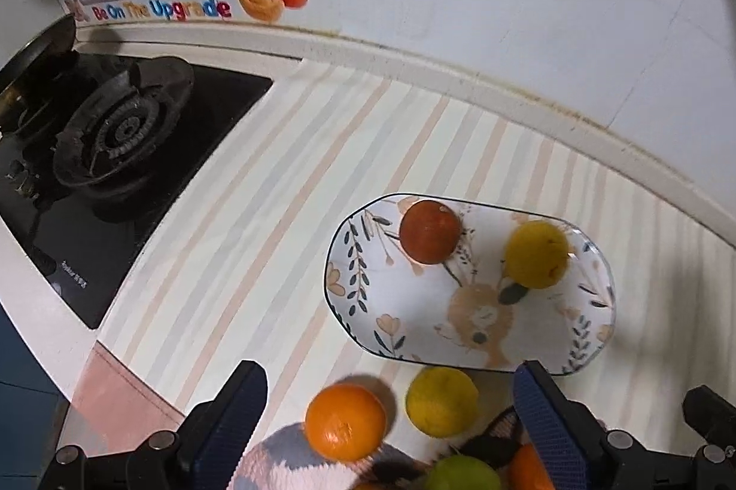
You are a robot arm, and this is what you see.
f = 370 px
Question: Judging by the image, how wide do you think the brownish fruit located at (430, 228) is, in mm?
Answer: ~51 mm

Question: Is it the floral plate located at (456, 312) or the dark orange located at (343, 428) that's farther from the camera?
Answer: the floral plate

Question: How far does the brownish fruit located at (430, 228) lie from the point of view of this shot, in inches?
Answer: ~12.0 in

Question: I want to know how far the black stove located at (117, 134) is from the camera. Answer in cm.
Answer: ~40.2 cm

